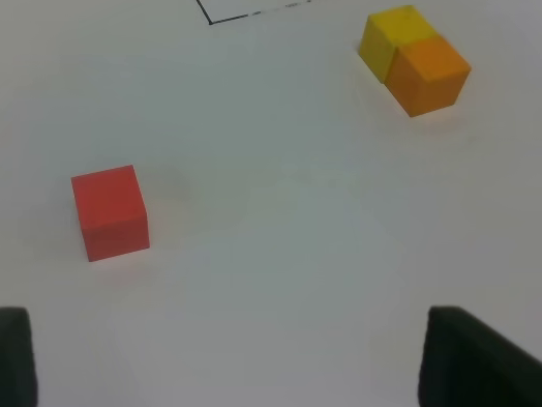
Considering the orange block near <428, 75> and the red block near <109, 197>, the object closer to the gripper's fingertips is the red block.
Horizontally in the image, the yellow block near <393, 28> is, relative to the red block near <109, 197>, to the right.
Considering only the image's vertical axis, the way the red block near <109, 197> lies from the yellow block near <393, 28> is down.
